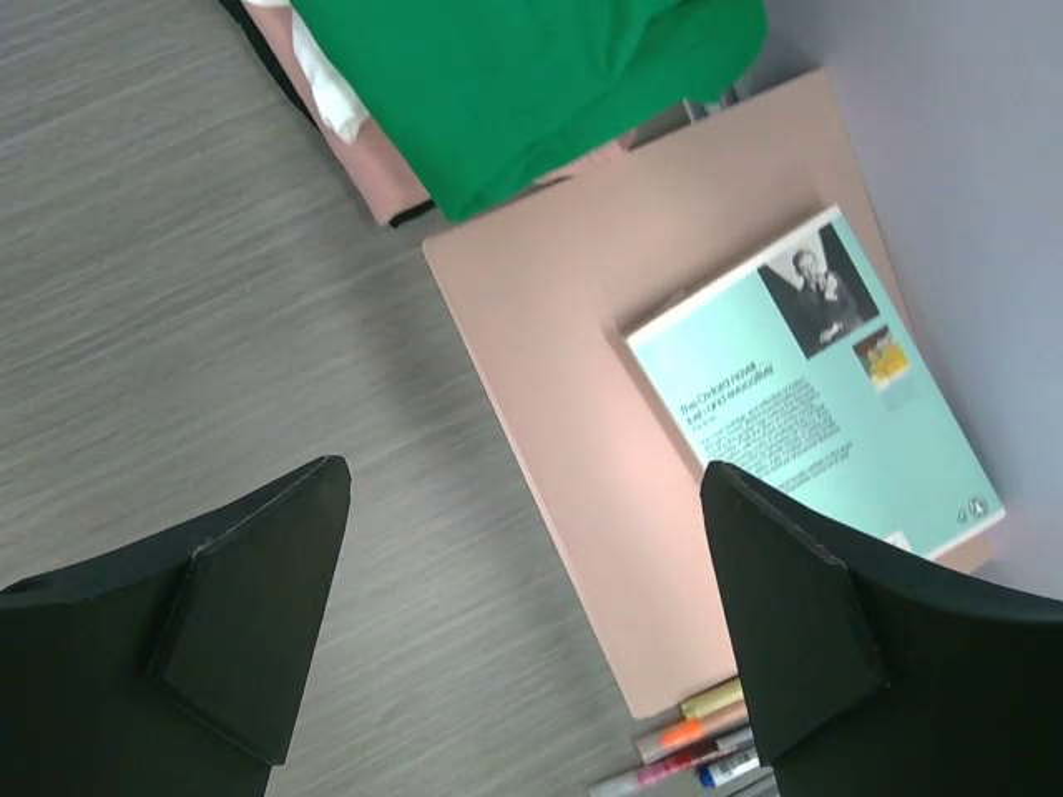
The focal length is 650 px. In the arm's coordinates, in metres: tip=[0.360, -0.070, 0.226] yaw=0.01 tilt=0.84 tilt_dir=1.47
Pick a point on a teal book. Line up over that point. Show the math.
Teal book: pixel (788, 372)
Going straight down, the gripper lands at: (481, 413)
Gap right in the image ~ 0.158 m
Gap up in the image ~ 0.024 m
Image right, in the arm's axes = (cos(yaw), sin(yaw)) = (cos(0.01), sin(0.01)) = (1.000, 0.010)
Image up, in the arm's axes = (-sin(yaw), cos(yaw)) = (-0.010, 1.000)
Move = gap right * image right + gap up * image up = 0.158 * (1.000, 0.010) + 0.024 * (-0.010, 1.000) = (0.158, 0.026) m
Target = tip + move = (0.360, -0.070) + (0.158, 0.026) = (0.518, -0.044) m
Distance to move = sqrt(0.158**2 + 0.026**2) = 0.160 m
Already lined up (within 0.02 m)? 0.160 >= 0.02, so no
